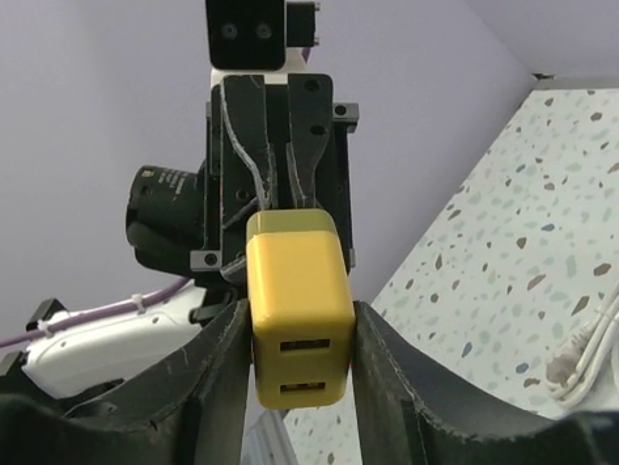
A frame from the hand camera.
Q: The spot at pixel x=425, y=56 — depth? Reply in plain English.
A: 0.857 metres or so.
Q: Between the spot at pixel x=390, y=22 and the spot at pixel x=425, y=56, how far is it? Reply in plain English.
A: Around 0.082 metres.
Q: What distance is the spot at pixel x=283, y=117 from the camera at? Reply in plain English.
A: Roughly 0.241 metres.
